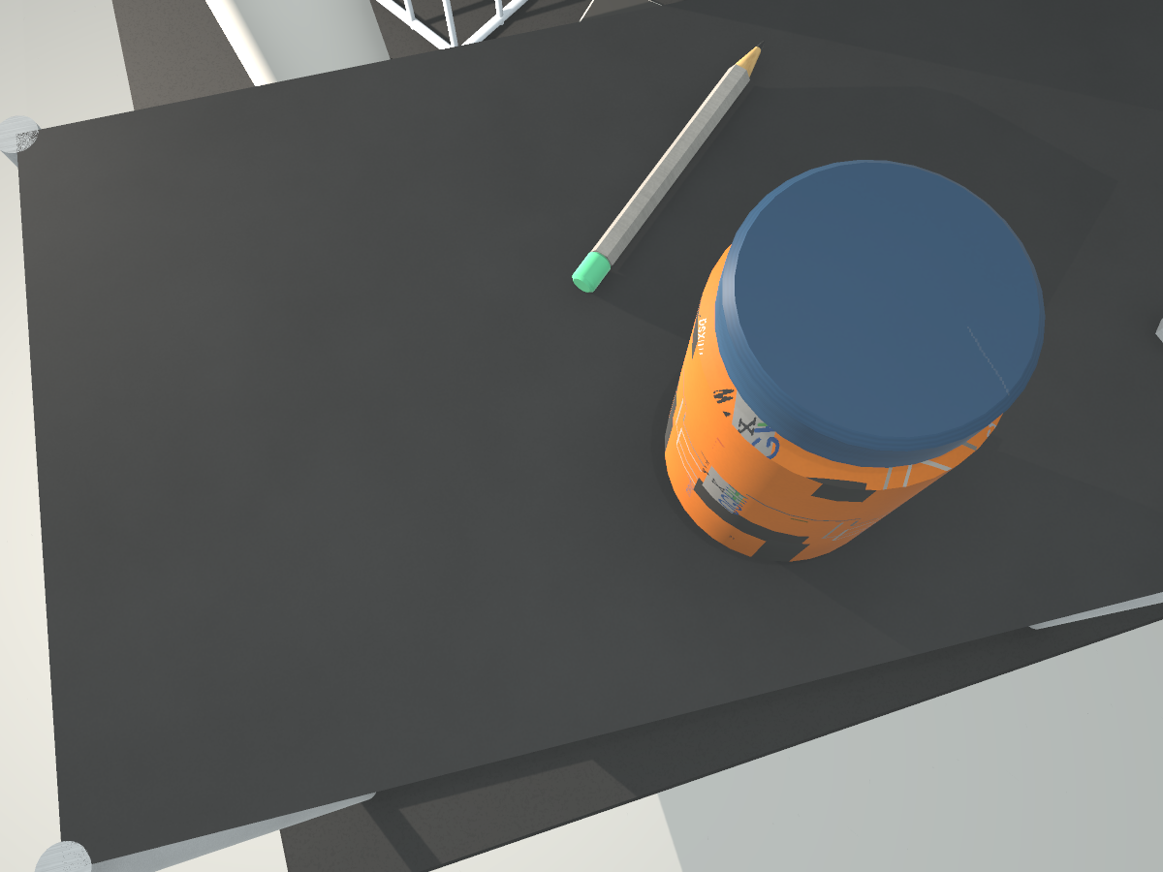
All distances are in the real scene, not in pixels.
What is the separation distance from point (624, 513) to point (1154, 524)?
155 mm

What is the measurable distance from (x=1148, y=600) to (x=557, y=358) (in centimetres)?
37.2

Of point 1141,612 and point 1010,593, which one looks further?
point 1141,612

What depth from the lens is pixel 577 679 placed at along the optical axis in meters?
0.255

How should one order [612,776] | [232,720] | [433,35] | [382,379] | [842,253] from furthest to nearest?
[433,35], [612,776], [382,379], [232,720], [842,253]

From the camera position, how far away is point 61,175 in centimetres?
30.5

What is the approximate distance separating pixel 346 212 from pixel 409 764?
0.568 feet

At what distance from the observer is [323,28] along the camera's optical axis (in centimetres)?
41.0

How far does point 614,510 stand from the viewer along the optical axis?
0.270 m

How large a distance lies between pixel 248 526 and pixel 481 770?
1.180ft

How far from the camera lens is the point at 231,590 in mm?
263

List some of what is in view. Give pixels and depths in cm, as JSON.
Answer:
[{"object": "pencil", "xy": [664, 173], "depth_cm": 29.5}]

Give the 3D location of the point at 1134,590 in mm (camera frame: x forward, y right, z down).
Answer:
(262, 158, 44)

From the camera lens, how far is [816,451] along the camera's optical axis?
17.4 centimetres

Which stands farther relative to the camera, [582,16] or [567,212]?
[582,16]

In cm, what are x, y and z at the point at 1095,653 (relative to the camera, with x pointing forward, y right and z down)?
(125.0, 70.1, 29.7)

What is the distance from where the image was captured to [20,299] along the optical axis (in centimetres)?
141.7

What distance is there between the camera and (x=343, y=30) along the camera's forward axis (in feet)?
1.377
